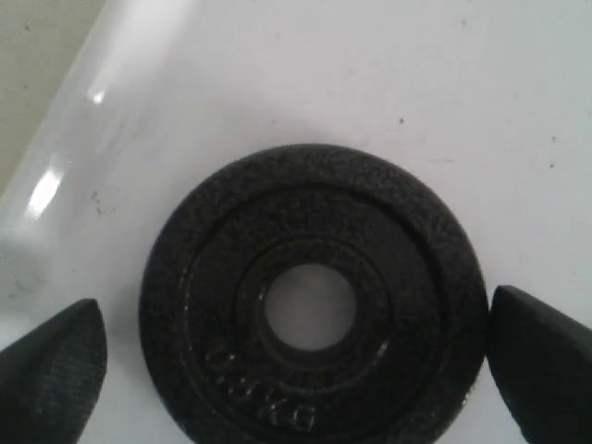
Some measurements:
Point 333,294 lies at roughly 13.0 cm from the camera.
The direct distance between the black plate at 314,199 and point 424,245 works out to 3.1 cm.
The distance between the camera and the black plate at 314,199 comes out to 12.3 cm.
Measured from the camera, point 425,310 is 12.1 cm away.
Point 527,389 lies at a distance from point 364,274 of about 4.9 cm.
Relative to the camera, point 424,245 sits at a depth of 12.1 cm.
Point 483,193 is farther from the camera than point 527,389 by 5.6 cm.
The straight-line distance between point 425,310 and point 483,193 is 4.0 cm.
